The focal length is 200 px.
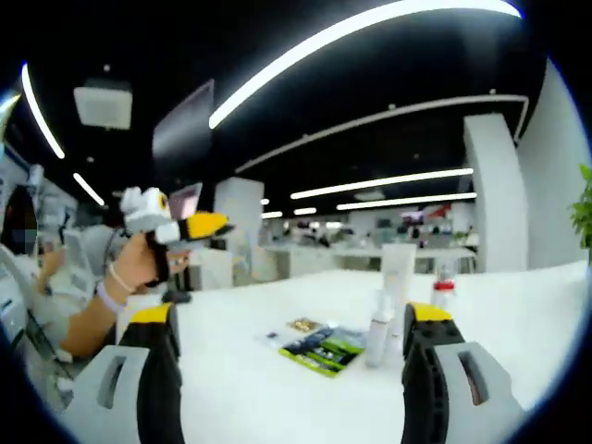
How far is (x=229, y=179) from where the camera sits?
4.71 meters

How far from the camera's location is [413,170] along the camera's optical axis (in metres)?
3.74

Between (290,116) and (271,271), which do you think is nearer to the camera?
(290,116)

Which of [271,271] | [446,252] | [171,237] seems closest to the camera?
[171,237]

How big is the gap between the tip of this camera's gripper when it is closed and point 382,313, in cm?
16.4

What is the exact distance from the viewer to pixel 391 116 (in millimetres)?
2200

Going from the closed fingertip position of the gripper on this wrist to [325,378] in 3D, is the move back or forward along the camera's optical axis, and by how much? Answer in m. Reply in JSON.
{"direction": "forward", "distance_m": 0.079}

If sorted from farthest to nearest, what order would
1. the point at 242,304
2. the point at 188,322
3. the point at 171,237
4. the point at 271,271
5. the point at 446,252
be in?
the point at 271,271, the point at 446,252, the point at 242,304, the point at 188,322, the point at 171,237

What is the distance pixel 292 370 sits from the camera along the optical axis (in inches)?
9.11

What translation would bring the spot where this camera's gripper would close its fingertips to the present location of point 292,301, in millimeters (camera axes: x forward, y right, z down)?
(455, -11, 194)

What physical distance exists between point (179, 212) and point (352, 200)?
4408 millimetres

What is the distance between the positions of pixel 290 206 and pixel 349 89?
3.65 metres

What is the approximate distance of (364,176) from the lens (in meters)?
4.34

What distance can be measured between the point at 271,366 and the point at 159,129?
128.4 centimetres

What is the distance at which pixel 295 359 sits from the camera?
0.26 meters

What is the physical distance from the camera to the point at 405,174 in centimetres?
386.4

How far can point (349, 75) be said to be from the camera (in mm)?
1810

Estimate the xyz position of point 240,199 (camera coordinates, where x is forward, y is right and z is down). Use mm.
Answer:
(4788, -1297, -561)

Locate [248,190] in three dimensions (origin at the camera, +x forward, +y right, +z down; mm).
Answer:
(4920, -1141, -813)

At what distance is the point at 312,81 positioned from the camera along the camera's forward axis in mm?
2001

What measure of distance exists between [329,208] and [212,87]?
4532mm

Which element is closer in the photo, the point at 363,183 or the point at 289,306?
the point at 289,306

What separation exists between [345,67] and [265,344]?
252.5cm

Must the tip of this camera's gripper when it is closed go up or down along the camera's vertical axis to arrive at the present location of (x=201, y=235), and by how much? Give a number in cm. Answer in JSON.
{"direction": "up", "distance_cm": 3.9}

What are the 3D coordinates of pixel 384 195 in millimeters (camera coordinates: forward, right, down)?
(4381, 2219, -634)

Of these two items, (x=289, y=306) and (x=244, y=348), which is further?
(x=289, y=306)

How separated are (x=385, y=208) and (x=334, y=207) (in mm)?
1311
